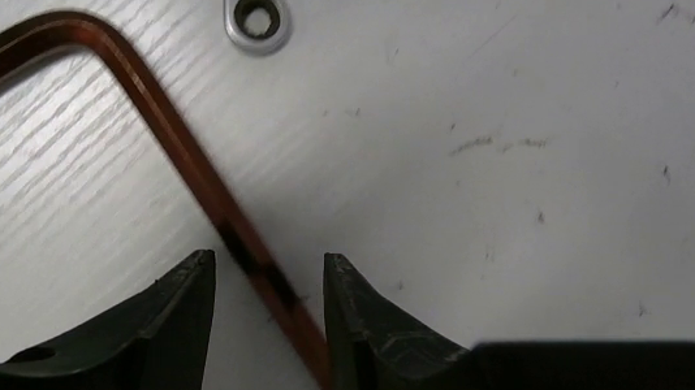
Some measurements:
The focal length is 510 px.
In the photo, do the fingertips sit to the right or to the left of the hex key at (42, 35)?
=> right
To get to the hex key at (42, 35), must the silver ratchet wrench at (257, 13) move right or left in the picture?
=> left
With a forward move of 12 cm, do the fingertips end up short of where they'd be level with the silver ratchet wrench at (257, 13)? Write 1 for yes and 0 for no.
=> 0
